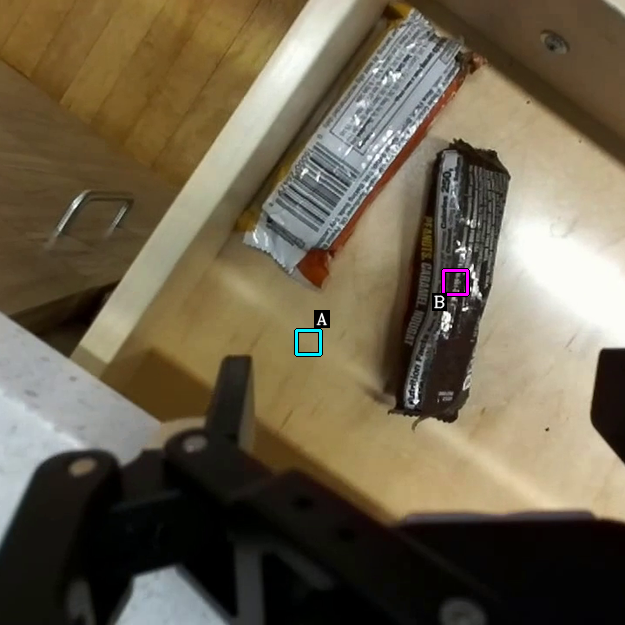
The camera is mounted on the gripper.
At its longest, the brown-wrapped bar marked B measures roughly twelve centimetres.
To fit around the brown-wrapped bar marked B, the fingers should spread three centimetres.
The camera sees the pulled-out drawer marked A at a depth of thirty-one centimetres.
